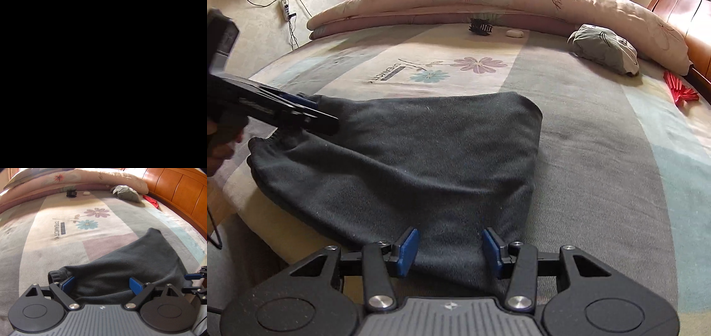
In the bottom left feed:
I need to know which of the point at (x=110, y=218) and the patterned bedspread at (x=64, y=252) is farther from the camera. Between the point at (x=110, y=218) and the patterned bedspread at (x=64, y=252), the object deeper in the scene is the point at (x=110, y=218).
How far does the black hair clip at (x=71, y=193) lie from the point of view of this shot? From the lens, the black hair clip at (x=71, y=193) is about 50.5cm away.
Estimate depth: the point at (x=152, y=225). In camera coordinates, the point at (x=152, y=225) has a depth of 35.5cm.
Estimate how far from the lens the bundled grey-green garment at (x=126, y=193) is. The bundled grey-green garment at (x=126, y=193) appears at a camera distance of 51.9cm.
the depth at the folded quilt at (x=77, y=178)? The depth at the folded quilt at (x=77, y=178) is 53.4cm.
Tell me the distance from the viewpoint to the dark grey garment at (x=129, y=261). By my estimate, the dark grey garment at (x=129, y=261) is 15.7cm from the camera.
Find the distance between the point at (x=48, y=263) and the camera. The picture puts the point at (x=48, y=263) at a depth of 18.5cm.
